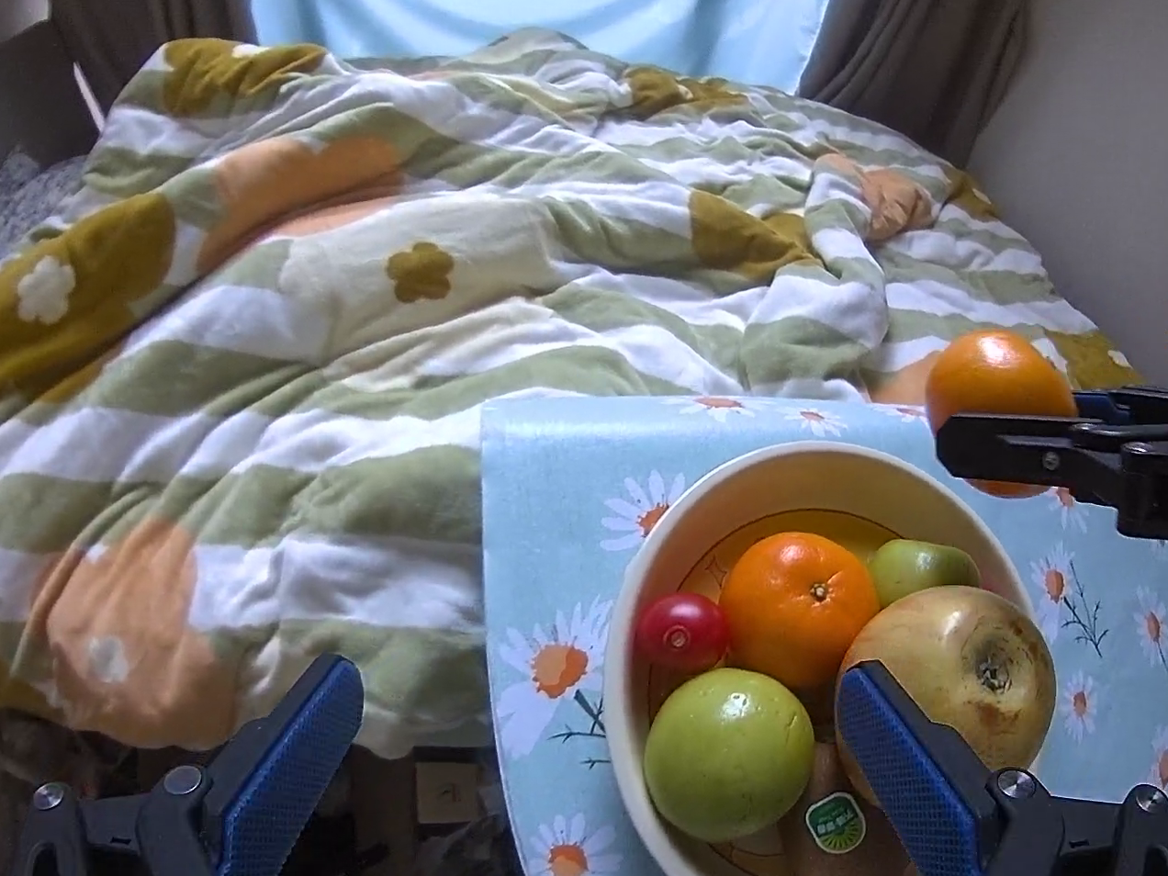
Prompt: In a list sorted by decreasing x-coordinate, would an object exactly at the image centre come after or before the large orange at pixel (x=985, y=370)?
Response: After.

Prompt: Compared with the left side of the image, does the right side show less or more of the cream bowl at pixel (x=853, y=495)?
Response: More.

Prompt: Sliding a ruler held flat across the picture from its top edge downward, which of the kiwi or the large orange at pixel (x=985, y=370) does the ruler reach first?
Response: The large orange.

Prompt: Poking the kiwi so it moves toward the image's vertical centre line: right or left side?
Response: Right.

Prompt: Along the camera's left-right direction, which way would the large orange at pixel (x=985, y=370) have to move to get farther from the small red tomato at pixel (x=679, y=632): right or left?
Response: Right.

